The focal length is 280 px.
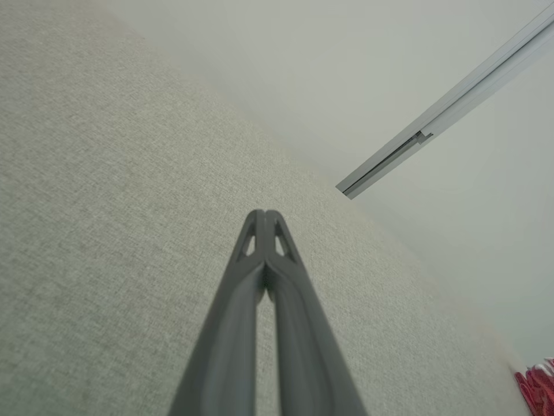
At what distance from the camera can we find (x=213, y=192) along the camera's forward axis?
0.243 metres

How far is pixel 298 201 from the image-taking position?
326mm

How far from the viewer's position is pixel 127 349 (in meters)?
0.141

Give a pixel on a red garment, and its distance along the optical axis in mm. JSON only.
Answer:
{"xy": [552, 389], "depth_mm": 398}

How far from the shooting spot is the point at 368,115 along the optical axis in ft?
2.183

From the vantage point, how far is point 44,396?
11.3 centimetres

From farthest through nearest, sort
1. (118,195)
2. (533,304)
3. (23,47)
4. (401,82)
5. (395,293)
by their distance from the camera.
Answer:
1. (533,304)
2. (401,82)
3. (395,293)
4. (23,47)
5. (118,195)

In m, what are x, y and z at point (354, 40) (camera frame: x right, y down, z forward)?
(0.163, -0.351, 0.584)

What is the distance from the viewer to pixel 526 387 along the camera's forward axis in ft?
1.390

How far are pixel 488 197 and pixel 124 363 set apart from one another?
85.7cm

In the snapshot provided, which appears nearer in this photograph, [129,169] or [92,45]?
[129,169]

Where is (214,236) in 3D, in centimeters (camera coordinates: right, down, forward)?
(-4.7, 2.2, 21.4)

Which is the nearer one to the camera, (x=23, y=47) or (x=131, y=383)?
(x=131, y=383)

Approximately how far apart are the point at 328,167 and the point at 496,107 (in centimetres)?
38.8

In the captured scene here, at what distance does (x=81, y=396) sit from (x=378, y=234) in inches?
15.72

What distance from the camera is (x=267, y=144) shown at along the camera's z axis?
382 mm

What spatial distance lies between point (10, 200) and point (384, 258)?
0.378m

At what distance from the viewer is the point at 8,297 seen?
121 millimetres
